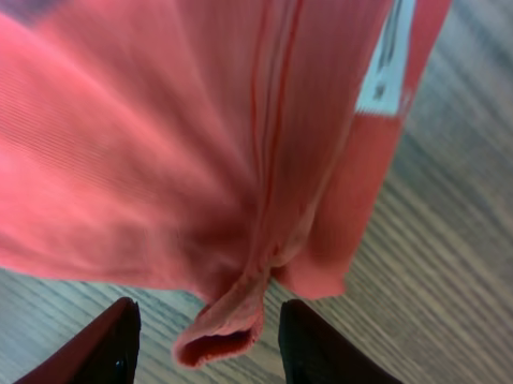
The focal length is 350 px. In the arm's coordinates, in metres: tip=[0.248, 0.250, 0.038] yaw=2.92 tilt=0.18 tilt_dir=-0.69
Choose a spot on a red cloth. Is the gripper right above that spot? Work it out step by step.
Red cloth: at (119, 142)
Where the gripper would land: (227, 240)
Error right in the image ≈ -0.041 m
Error up in the image ≈ 0.038 m
Image right, in the arm's axes = (cos(yaw), sin(yaw)) = (cos(2.92), sin(2.92)) = (-0.976, 0.220)
Image up, in the arm's axes = (-sin(yaw), cos(yaw)) = (-0.220, -0.976)
Move = error right × image right + error up × image up = -0.041 × (-0.976, 0.220) + 0.038 × (-0.220, -0.976) = (0.032, -0.046) m
Target = tip + move = (0.248, 0.250) + (0.032, -0.046) = (0.280, 0.204) m
Length of the move = √(0.032² + (-0.046)²) = 0.056 m
Lined up (within 0.02 m)? 0.056 ≥ 0.02, so no
